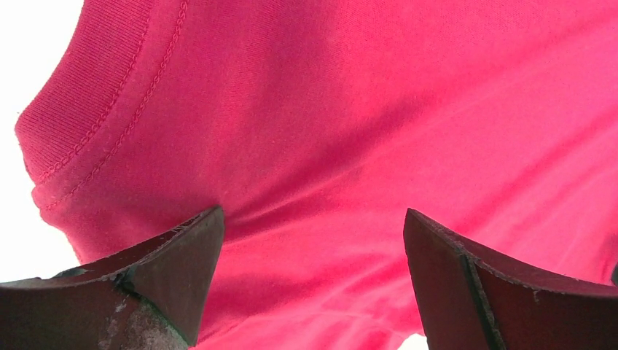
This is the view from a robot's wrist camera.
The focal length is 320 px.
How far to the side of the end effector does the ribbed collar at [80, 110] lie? It comes to 8.2 cm to the left.
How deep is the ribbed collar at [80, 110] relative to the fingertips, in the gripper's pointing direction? Something like 0.8 cm.
